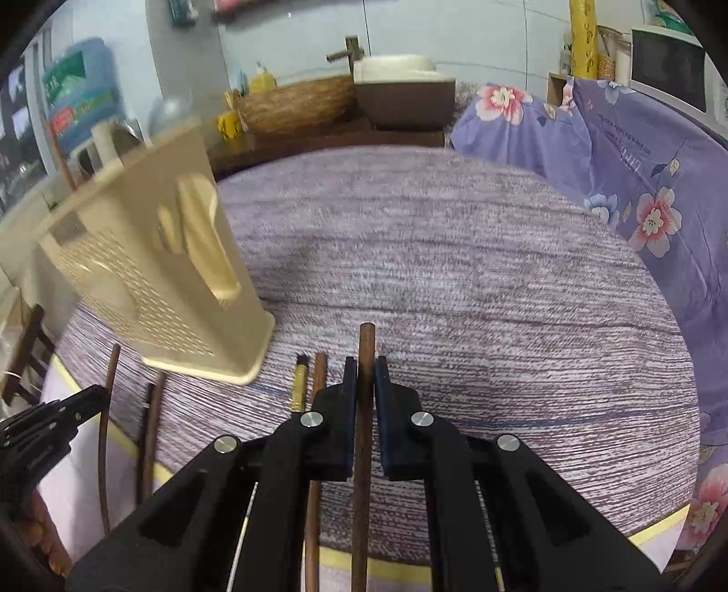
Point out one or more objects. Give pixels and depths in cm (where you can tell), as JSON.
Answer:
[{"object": "round table", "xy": [455, 255], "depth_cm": 23.4}, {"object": "gold band", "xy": [299, 383]}]

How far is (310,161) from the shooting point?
449 mm

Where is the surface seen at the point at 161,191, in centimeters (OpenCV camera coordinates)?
(-8.5, -4.3, 8.9)

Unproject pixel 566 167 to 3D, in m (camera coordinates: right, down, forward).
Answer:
(0.494, -0.309, 0.498)

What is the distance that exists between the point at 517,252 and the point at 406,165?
0.229 m

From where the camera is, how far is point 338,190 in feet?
1.142

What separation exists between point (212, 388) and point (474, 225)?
0.277 metres

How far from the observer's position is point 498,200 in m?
0.292

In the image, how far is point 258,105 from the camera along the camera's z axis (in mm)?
565

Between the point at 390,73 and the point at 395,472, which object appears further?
the point at 390,73

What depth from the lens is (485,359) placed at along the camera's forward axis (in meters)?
0.166

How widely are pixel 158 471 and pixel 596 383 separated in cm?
30.8

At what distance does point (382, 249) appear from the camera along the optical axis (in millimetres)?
252

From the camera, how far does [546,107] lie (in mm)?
446

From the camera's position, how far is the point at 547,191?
295 millimetres

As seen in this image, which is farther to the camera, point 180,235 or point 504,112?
point 504,112

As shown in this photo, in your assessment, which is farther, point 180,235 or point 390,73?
point 390,73

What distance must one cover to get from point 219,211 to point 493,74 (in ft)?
3.673
